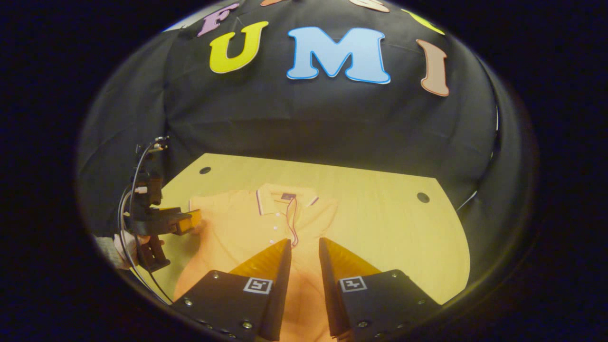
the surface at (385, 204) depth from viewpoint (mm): 415
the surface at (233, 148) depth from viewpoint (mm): 667
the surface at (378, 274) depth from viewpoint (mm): 67
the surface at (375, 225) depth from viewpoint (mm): 342
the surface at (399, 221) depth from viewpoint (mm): 348
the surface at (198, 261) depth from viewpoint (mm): 224
